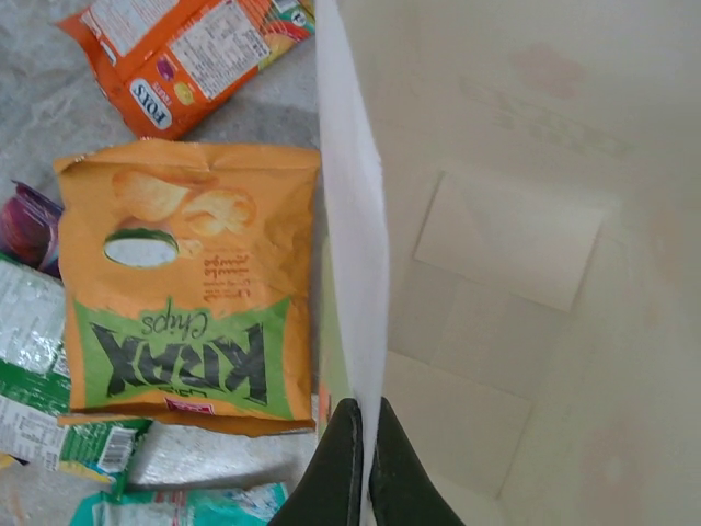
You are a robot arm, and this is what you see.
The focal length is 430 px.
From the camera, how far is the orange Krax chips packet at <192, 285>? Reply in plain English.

By my estimate, the orange Krax chips packet at <192, 285> is 0.249m from the camera.

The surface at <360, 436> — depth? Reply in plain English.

The surface at <360, 436> lies at roughly 0.077m from the camera.

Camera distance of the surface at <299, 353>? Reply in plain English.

Looking through the camera, the surface at <299, 353> is about 0.267m away.

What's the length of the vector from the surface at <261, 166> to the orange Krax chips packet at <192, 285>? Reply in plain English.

The Euclidean distance from the surface at <261, 166> to the orange Krax chips packet at <192, 285> measures 0.082m.

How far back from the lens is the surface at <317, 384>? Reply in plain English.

The camera sees the surface at <317, 384> at a depth of 0.292m.

